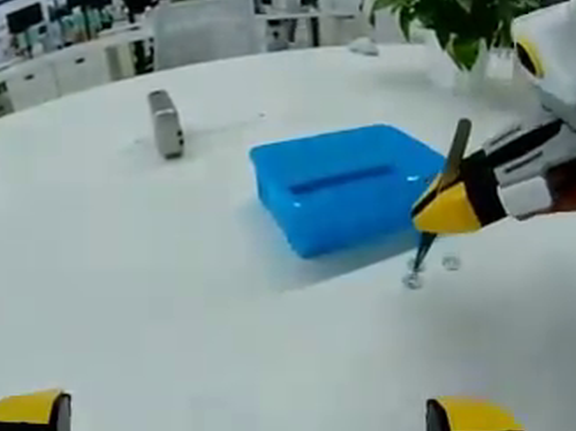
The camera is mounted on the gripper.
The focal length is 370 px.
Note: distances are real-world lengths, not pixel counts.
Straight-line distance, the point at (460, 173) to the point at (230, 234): 0.204 meters.
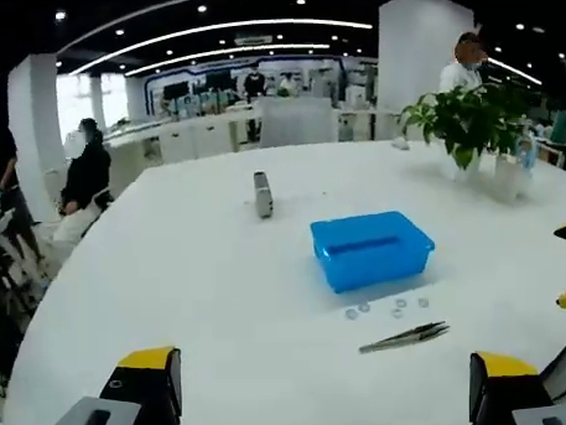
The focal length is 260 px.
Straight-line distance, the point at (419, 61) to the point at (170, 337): 3.504 meters.
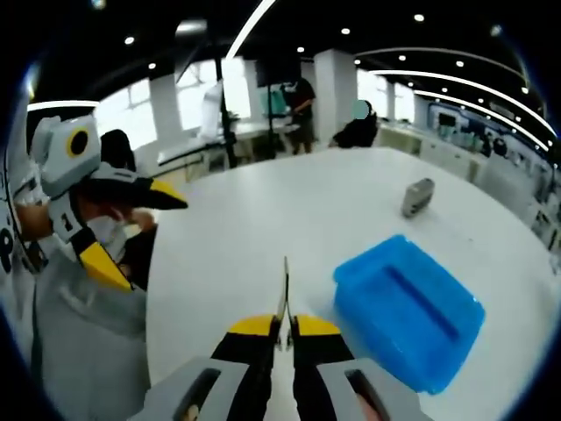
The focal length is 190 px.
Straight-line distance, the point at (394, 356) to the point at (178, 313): 0.252 meters.
